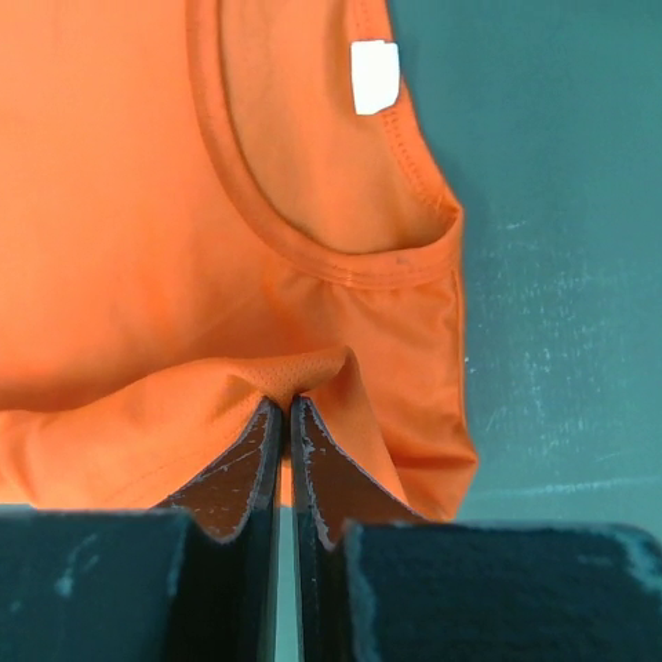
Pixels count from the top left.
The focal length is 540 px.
If this image were displayed mirrored, would the part of the orange cloth at (x=141, y=226) show up on the right or left half? Answer: right
As a diptych made by cutting this image in two, which panel omits the part of the orange cloth at (x=141, y=226), right or left? Answer: right
